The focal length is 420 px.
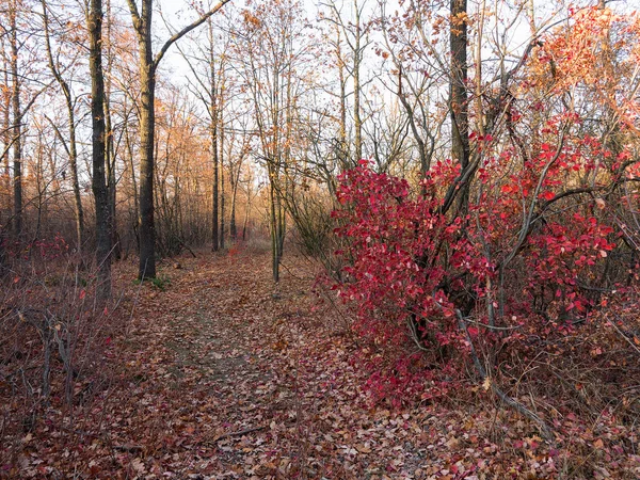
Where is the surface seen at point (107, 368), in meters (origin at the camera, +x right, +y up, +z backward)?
(-2.76, -1.67, -5.41)

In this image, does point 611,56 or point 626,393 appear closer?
point 626,393

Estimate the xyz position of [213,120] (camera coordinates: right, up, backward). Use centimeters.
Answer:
(-400, 452, -1569)

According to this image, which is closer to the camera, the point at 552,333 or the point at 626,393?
the point at 626,393

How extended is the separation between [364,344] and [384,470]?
2.68 metres

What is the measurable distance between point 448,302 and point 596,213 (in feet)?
7.68

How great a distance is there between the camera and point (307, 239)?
9828mm

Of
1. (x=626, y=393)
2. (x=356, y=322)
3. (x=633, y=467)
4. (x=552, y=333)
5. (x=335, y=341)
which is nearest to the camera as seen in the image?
(x=633, y=467)

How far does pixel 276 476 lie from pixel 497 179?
3.73 meters

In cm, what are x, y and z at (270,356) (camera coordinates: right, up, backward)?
(-83, -195, -696)

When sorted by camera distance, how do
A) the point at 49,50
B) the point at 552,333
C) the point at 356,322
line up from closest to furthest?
the point at 552,333, the point at 356,322, the point at 49,50

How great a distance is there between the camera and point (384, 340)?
557 centimetres

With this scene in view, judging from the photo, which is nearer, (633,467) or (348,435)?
(633,467)

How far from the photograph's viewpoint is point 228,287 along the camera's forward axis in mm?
11961

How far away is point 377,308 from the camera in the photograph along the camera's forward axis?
5.55 meters

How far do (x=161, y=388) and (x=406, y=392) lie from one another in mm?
3165

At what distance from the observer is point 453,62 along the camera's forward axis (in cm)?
579

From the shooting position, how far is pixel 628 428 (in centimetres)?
377

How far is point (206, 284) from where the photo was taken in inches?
479

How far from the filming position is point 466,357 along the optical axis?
15.5 feet

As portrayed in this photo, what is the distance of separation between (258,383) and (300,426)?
152cm

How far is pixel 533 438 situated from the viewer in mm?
3723

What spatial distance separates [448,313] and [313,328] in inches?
161
